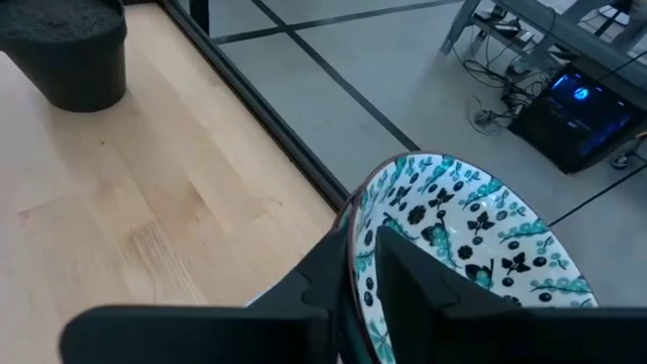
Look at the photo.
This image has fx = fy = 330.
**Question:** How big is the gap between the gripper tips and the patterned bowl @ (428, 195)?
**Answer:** approx. 2.7 in

